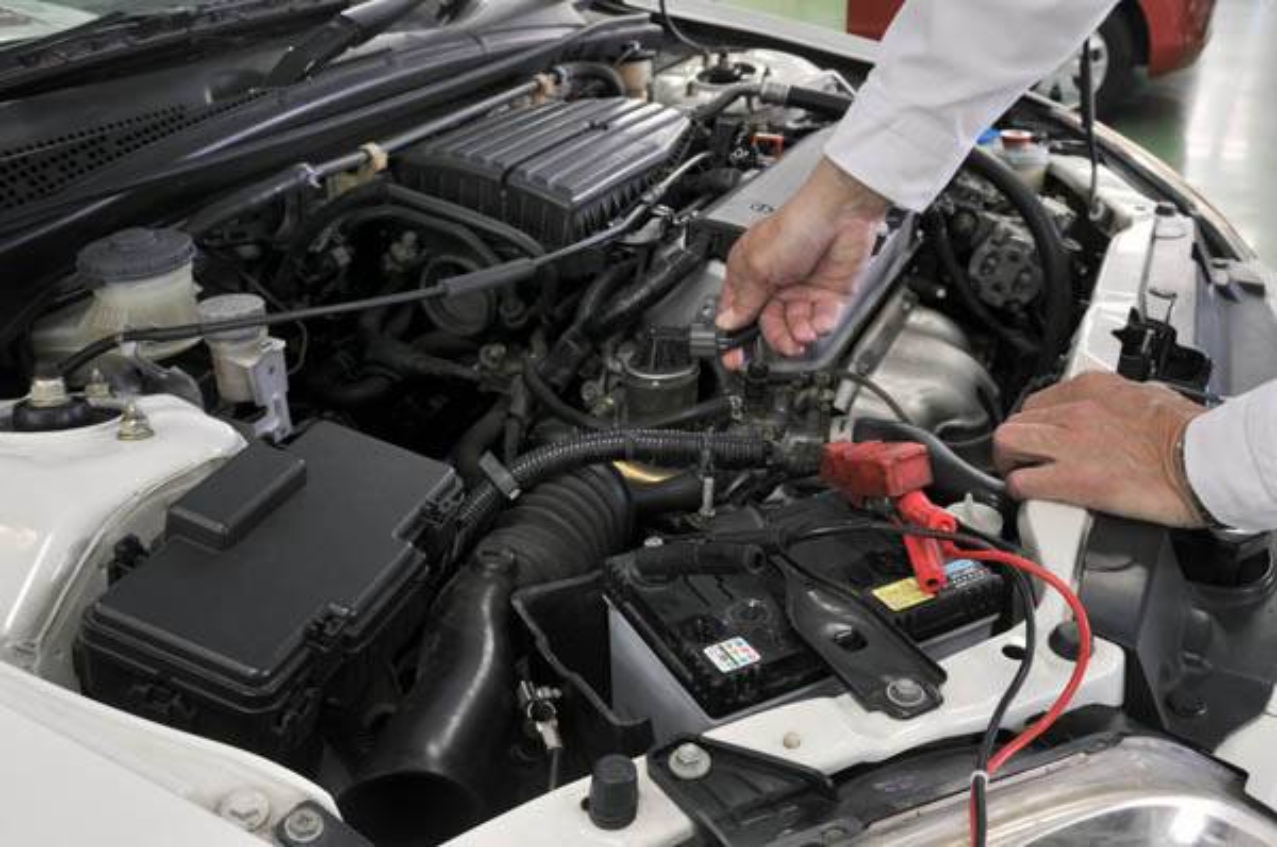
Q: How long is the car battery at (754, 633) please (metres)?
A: ~0.210 metres
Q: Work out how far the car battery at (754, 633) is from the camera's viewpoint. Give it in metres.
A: ~0.926 metres
